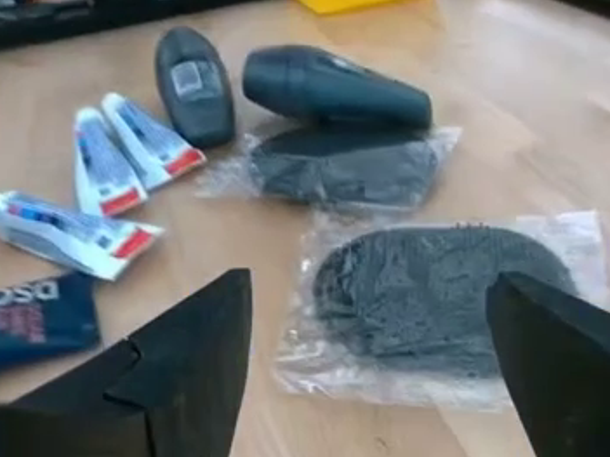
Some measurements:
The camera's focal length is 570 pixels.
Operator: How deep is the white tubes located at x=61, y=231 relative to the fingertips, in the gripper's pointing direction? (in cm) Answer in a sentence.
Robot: The approach depth from the fingertips to the white tubes located at x=61, y=231 is about 12.9 cm.
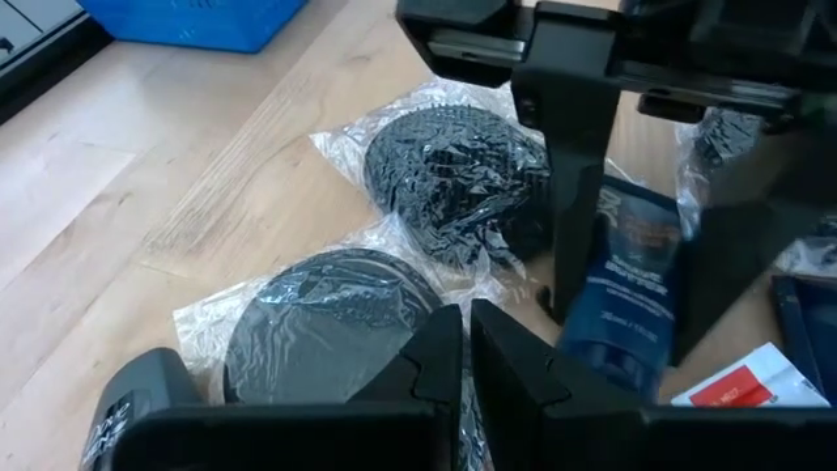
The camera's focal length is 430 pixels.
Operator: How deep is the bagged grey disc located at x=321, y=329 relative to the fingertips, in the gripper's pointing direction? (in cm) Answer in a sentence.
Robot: The approach depth from the fingertips to the bagged grey disc located at x=321, y=329 is about 2.5 cm.
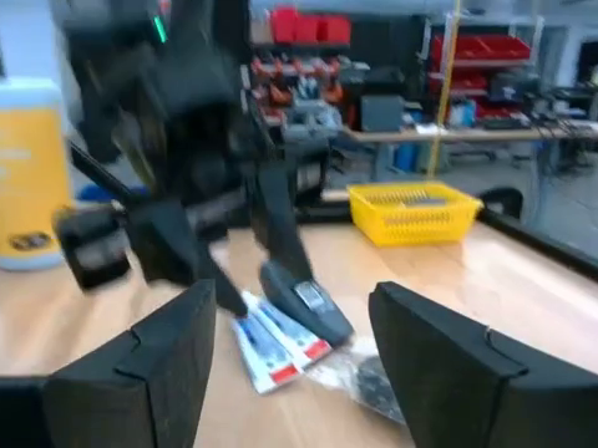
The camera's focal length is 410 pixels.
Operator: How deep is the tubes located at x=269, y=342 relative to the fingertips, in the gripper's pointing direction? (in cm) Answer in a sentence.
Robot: The approach depth from the fingertips to the tubes located at x=269, y=342 is about 18.0 cm.
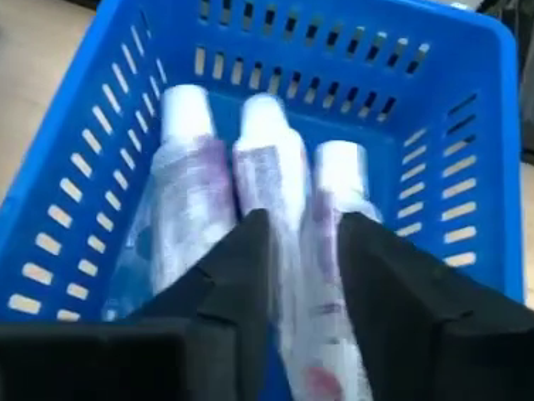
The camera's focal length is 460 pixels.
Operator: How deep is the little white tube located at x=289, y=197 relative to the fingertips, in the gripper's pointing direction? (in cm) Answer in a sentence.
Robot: The approach depth from the fingertips to the little white tube located at x=289, y=197 is about 2.3 cm.
